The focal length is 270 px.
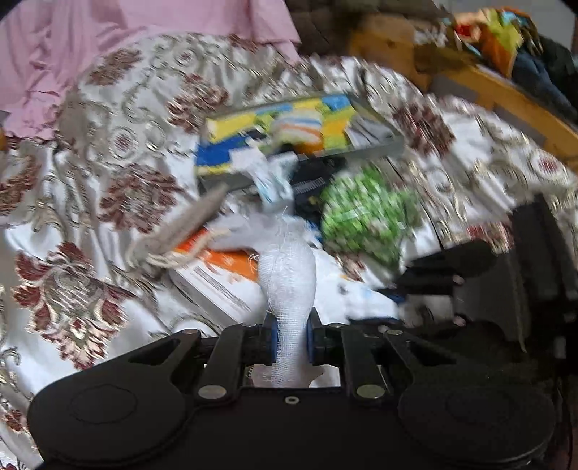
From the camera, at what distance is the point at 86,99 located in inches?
17.06

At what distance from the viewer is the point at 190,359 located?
7.7 cm

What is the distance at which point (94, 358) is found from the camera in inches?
7.60

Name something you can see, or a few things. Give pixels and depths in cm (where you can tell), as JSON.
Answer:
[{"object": "brocade bedspread", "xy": [108, 174], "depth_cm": 40.8}, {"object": "orange-and-white box", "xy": [216, 275], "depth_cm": 26.0}, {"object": "brown drawstring pouch", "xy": [188, 224], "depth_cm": 28.9}, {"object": "wooden bed rail", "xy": [505, 98]}]

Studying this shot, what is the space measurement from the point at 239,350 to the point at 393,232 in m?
0.27

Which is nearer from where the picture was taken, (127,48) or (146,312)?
(146,312)

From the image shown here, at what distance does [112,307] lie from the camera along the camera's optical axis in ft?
0.73

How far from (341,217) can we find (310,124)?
0.19 m

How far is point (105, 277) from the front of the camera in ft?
0.87

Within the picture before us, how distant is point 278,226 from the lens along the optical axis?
301 millimetres

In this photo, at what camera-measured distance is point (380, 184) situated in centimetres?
35.6

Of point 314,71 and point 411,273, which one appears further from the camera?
point 314,71

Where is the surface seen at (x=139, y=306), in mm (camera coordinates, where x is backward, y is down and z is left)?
(-235, 58, 153)

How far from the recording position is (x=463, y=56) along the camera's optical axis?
41.0cm

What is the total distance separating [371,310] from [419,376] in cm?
14.9

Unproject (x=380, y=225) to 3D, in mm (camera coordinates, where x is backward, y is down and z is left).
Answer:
(-313, -28, -106)

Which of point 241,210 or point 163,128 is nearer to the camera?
point 241,210

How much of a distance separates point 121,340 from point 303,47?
91.4cm
